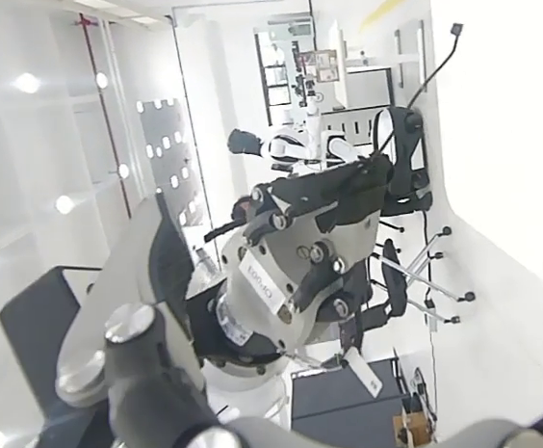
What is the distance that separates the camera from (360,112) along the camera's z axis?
10.316 ft

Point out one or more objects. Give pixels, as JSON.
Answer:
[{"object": "held zip tie", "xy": [456, 31]}]

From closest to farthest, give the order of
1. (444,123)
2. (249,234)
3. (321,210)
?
(321,210), (249,234), (444,123)

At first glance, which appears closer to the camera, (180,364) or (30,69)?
(180,364)

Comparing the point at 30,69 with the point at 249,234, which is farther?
the point at 30,69

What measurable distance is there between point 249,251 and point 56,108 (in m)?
6.624

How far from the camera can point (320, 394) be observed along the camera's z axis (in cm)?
477.8

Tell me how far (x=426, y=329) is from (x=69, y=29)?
6115mm

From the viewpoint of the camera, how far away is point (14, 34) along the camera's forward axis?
575.6 cm

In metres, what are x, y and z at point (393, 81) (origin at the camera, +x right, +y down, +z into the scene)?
(1.018, -1.190, 3.334)

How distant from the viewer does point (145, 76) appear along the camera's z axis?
6.885 meters

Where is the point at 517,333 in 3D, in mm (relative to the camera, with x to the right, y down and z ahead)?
(1191, 537, 1939)

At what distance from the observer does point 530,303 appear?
174.8 cm

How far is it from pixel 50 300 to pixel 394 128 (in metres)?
2.780

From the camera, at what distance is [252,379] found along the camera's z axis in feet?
0.915

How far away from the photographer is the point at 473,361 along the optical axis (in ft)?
8.936

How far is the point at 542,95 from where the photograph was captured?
33.2cm

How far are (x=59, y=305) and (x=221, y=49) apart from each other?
6.858m
